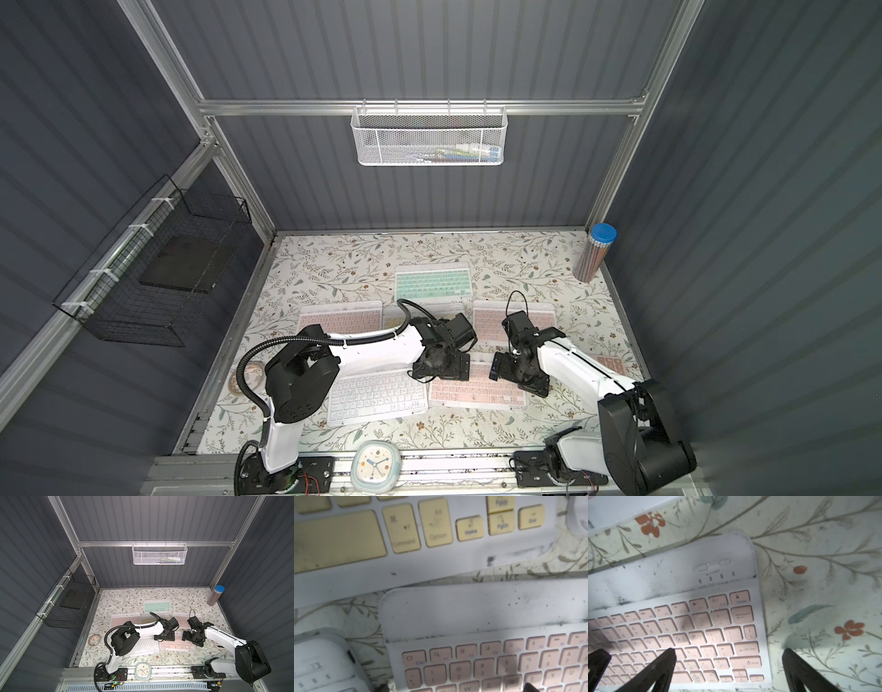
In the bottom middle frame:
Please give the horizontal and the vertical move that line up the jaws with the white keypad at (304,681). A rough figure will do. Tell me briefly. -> You'd go 9 cm to the left and 1 cm up.
